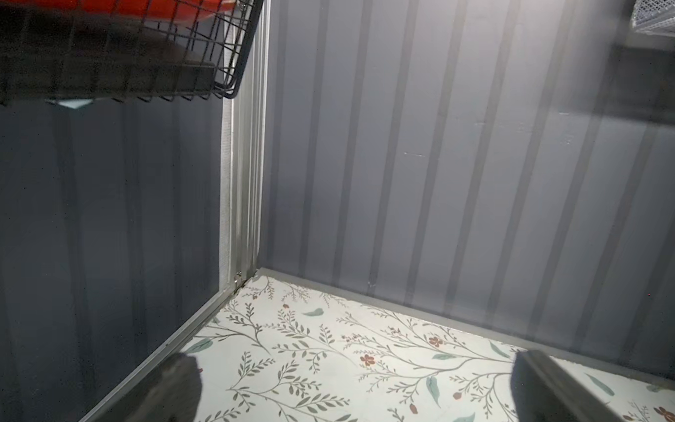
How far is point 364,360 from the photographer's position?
0.380 metres

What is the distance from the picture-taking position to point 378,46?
15.98 inches

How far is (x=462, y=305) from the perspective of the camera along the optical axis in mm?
478

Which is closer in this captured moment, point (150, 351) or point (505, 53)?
point (505, 53)

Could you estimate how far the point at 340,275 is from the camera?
52.2 cm

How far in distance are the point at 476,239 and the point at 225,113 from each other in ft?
1.230

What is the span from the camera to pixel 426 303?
0.494 m

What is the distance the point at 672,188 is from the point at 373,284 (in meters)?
0.381

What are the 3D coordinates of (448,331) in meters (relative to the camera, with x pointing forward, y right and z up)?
(0.433, 0.142, -0.142)

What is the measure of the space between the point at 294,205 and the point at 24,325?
30.8cm

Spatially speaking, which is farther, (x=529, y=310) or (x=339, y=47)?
(x=529, y=310)

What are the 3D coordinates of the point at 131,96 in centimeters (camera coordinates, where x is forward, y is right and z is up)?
(16.9, -10.5, 5.5)

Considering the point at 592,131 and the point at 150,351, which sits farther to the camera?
the point at 150,351

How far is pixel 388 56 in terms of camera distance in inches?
15.98

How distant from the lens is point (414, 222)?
46.0 cm

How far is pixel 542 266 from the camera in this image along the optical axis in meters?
0.428

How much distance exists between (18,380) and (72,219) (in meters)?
0.118

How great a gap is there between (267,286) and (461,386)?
270 mm

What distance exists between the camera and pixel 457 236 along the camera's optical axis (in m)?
0.449

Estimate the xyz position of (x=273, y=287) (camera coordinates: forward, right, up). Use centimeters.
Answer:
(48.5, -9.0, -9.8)

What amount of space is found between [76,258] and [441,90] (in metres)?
0.413
